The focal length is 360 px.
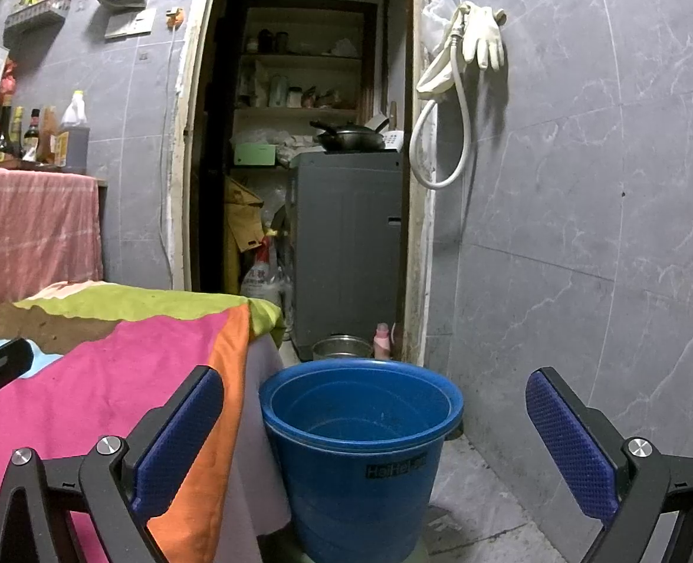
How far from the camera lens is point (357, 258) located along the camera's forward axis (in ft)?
4.67

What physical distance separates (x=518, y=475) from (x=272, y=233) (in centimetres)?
166.4

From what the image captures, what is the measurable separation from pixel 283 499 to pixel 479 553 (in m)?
0.48

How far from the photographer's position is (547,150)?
62.7 centimetres

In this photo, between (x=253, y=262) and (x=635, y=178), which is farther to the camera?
(x=253, y=262)

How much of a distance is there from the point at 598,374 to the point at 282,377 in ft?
1.73

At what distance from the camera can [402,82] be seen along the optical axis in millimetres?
1653

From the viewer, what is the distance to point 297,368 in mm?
557

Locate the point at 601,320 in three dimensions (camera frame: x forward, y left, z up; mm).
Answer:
(503, -431, -72)

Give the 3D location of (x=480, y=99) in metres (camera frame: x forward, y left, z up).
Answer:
(0.876, -0.371, 0.508)

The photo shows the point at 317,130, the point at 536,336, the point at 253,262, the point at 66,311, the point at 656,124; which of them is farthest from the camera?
the point at 317,130

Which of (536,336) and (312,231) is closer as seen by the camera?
(536,336)

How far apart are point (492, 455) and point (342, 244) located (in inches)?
36.33

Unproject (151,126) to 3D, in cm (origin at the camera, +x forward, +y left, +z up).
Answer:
(86.4, 56.7, 43.3)

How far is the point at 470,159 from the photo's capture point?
0.97 m

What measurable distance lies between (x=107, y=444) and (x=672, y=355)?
0.59 meters

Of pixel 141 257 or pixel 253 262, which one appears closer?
pixel 141 257

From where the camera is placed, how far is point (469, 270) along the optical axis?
3.287ft

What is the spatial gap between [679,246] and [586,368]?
28.4 cm

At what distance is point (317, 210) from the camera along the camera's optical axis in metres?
1.35

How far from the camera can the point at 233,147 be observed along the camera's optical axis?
1.99m

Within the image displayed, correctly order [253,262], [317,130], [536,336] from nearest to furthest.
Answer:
[536,336]
[253,262]
[317,130]

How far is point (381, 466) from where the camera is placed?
1.173 feet
